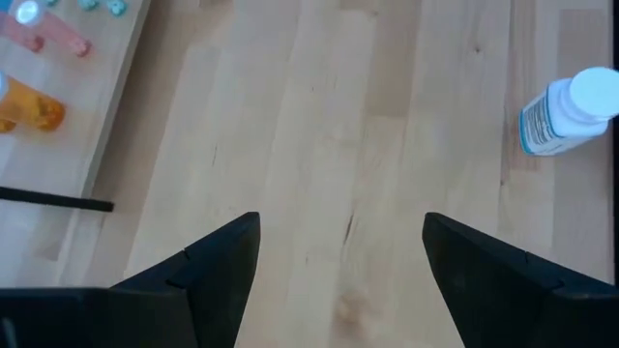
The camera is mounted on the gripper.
Wrist image vertical direction from the gripper's centerline for the white cap at 594,85: Up.
left-right and up-down from the gripper axis to the white bottle: Right: 18.4 cm and up: 1.8 cm.
the white bottle distance along gripper axis: 14.4 cm.
